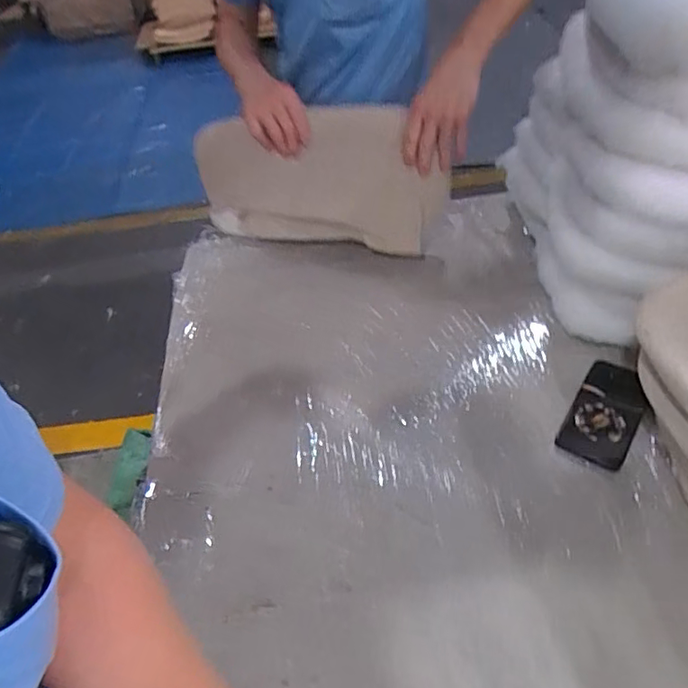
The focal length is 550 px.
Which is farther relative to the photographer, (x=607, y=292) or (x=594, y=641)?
(x=607, y=292)

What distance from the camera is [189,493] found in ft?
2.238

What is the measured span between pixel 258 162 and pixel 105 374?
135.9 centimetres

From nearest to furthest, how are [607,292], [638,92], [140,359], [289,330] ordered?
[638,92] < [607,292] < [289,330] < [140,359]

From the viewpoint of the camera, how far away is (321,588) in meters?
0.584

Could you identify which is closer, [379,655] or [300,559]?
[379,655]

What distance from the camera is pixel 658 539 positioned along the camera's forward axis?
594 millimetres

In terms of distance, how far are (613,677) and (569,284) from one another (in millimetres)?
510

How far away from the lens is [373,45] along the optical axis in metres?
0.890

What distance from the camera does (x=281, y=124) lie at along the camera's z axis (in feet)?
2.807

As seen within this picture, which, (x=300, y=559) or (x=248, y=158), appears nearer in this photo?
(x=300, y=559)

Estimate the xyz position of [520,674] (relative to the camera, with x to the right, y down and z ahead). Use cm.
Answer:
(16.7, 31.4, 51.7)

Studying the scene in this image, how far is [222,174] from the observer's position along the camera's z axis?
0.987m

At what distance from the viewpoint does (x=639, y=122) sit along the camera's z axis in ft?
1.931

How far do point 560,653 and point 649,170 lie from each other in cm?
52.1

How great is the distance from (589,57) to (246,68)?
51.9cm

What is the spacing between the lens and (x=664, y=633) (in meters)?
0.532

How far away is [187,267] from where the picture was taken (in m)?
1.040

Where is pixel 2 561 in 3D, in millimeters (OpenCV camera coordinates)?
(-141, 90, 225)

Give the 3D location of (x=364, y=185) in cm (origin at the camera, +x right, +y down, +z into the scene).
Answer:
(3.4, -26.7, 91.9)

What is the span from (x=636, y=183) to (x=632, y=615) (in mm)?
467

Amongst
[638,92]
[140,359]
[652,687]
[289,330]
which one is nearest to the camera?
[652,687]

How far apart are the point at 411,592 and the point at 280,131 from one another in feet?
2.240
